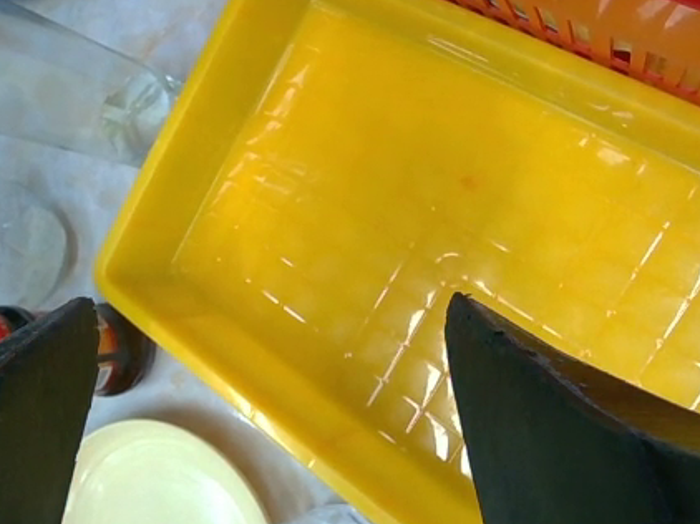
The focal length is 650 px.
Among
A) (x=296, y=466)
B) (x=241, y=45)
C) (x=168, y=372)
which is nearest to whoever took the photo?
(x=241, y=45)

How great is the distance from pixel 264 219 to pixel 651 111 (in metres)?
0.235

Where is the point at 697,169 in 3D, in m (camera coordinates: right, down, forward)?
(0.175, -0.047, 0.342)

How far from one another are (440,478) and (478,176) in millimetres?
174

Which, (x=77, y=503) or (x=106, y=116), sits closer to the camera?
(x=106, y=116)

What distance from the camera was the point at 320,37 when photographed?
420 millimetres

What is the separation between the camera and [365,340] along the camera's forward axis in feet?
1.324

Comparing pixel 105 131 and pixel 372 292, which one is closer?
pixel 105 131

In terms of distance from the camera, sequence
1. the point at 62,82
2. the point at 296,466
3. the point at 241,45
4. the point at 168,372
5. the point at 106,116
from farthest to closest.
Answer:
the point at 168,372 → the point at 296,466 → the point at 241,45 → the point at 106,116 → the point at 62,82

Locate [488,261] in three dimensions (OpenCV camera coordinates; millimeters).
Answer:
(78, -1, 379)

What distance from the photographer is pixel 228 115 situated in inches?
16.35

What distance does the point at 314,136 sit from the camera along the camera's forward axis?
1.376ft

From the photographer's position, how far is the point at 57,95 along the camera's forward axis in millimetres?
327

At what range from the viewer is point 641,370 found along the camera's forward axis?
351 mm

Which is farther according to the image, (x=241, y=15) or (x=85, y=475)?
(x=85, y=475)

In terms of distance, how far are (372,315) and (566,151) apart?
0.478 ft

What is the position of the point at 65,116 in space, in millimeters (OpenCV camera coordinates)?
(-156, -79, 339)

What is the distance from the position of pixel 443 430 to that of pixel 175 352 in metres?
0.162

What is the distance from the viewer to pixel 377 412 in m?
0.399

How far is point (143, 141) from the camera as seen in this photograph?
404 millimetres

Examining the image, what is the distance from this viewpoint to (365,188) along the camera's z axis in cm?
40.6

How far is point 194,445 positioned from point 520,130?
279 mm

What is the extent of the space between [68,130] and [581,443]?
13.20 inches
